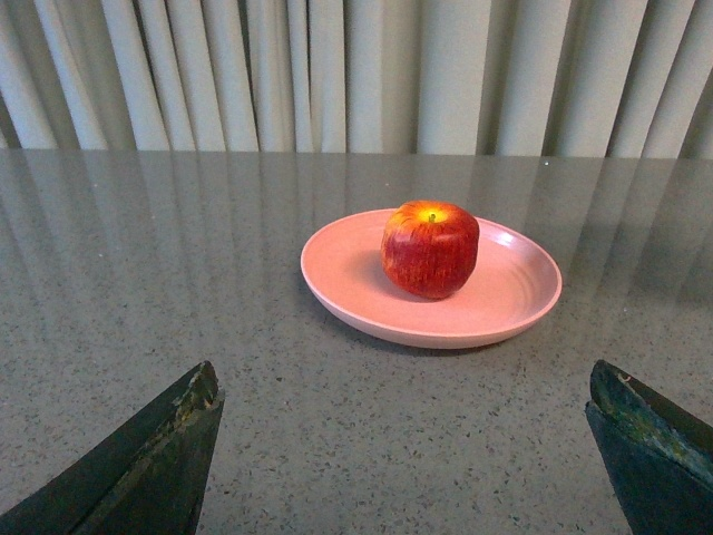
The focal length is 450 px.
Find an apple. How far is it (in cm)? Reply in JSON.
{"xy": [429, 244], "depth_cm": 29.7}
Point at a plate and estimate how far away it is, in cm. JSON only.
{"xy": [514, 287], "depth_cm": 34.9}
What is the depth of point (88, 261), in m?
0.391
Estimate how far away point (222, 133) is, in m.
0.709
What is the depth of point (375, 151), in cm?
72.1
